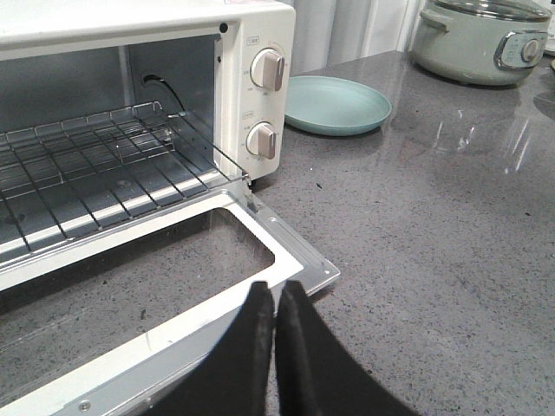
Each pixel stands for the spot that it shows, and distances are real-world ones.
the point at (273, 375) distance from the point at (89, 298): 303 mm
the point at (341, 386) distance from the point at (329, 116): 623 mm
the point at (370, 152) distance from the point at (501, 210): 177 mm
